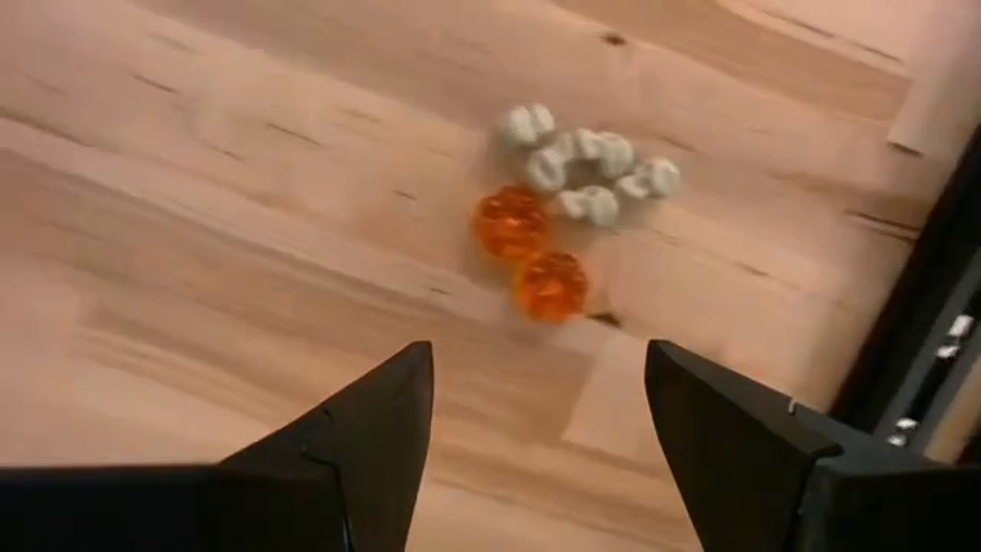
**Question:** If the end effector travels 0.9 inches straight along where it's pointed, does it stop short of the tiny orange pumpkin-like trinket located at 549,282? (yes/no)
**Answer:** yes

